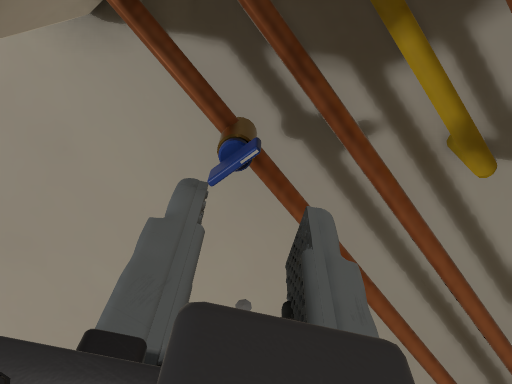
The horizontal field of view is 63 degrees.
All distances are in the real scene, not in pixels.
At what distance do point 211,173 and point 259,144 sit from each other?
4.0cm

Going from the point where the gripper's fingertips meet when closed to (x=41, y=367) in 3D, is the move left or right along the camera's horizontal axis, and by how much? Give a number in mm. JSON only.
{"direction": "left", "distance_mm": 30}

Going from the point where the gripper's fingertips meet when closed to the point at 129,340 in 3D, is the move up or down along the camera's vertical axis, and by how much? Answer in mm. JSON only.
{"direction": "down", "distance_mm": 17}

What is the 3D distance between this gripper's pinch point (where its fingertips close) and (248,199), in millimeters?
266

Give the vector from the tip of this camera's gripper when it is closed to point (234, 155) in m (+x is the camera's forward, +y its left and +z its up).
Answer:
(0.130, 0.012, 0.037)

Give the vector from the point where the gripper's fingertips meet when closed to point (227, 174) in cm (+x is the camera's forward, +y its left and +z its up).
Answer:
(12.4, 1.7, 2.4)

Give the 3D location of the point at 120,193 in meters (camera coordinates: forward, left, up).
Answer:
(0.425, 0.138, -0.002)

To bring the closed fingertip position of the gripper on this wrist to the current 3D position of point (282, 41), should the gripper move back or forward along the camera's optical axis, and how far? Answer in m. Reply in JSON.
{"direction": "forward", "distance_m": 0.127}

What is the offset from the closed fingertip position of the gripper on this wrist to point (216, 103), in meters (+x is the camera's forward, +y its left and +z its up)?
(0.151, 0.027, 0.078)

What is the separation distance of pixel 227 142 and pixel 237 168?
2.3 cm

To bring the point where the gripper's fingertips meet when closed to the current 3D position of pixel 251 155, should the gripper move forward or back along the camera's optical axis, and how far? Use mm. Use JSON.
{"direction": "forward", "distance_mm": 116}

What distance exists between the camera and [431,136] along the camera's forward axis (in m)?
0.386

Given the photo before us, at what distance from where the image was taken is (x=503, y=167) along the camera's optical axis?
398 millimetres

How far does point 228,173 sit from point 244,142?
2.7 centimetres

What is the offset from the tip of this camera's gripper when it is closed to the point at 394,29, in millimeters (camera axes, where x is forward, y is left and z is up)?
(124, -96, 121)

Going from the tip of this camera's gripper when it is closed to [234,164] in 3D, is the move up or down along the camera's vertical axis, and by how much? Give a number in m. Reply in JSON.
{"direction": "up", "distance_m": 0.031}

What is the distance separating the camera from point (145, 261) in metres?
0.105

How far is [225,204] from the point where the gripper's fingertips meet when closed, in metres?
0.271

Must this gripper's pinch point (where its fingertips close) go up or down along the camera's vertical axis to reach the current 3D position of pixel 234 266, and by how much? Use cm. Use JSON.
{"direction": "down", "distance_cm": 7.1}

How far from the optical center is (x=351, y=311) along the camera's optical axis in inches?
4.22
